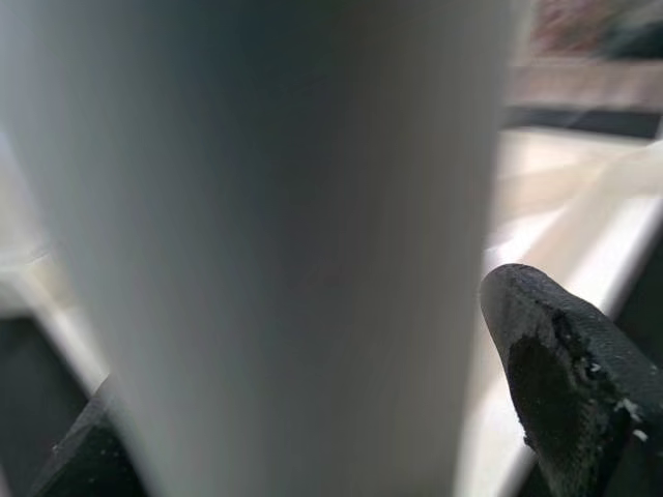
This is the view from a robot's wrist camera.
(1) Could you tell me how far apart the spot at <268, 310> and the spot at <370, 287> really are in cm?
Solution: 1.3 cm.
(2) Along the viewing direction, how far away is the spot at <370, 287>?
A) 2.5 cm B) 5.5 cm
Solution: B
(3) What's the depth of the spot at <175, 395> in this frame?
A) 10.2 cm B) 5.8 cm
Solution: B
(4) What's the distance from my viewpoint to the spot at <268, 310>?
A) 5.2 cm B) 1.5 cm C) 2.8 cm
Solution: A
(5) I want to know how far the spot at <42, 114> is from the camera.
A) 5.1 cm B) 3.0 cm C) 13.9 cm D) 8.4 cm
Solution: A
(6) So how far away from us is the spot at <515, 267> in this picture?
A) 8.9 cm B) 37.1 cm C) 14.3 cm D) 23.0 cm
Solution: A
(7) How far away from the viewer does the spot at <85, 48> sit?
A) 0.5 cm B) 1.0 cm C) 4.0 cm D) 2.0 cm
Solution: C
